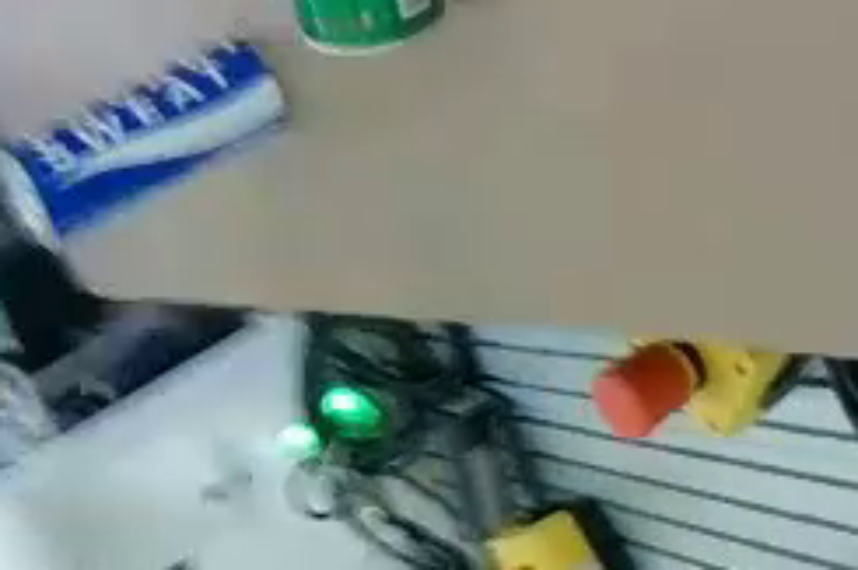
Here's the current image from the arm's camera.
What's the real length of the blue can, longest dimension, in cm? 13.6 centimeters
the blue can how wide
I need it in cm. 4.9 centimeters
Say the depth of the blue can. I need it in cm. 58.3 centimeters
